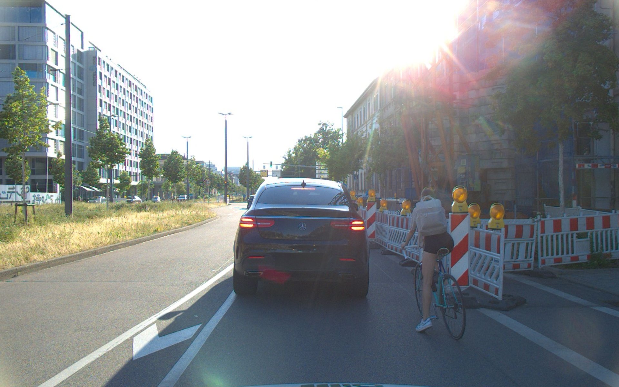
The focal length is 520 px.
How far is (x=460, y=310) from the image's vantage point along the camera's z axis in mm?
5657

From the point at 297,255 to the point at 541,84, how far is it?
24.5 ft

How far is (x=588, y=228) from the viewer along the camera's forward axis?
34.9 ft

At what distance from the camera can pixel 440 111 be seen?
48.0 feet

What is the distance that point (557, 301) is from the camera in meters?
7.80

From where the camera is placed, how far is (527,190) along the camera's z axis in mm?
18146

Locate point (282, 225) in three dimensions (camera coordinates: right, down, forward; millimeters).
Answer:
(-435, 450, 6989)

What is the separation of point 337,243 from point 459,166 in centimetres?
905

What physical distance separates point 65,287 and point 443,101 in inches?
424

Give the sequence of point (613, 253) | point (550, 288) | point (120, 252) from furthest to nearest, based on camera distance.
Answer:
1. point (120, 252)
2. point (613, 253)
3. point (550, 288)

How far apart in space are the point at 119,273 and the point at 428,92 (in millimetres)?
9532

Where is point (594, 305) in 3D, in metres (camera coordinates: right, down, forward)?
(4.02, 1.59, 7.50)

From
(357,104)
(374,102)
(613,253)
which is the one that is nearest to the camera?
(613,253)

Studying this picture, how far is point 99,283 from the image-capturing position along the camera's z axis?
8.54 m

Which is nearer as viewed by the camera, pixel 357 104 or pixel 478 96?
pixel 478 96

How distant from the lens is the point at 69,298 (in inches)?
292

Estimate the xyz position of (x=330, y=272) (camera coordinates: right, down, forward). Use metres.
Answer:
(0.21, 1.05, 6.96)

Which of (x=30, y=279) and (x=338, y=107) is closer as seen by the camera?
(x=30, y=279)

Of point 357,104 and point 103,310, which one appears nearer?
point 103,310

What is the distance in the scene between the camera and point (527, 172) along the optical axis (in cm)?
1810

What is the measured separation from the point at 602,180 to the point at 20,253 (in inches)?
652

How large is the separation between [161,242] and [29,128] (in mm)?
8629

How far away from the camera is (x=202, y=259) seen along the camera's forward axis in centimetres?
1175
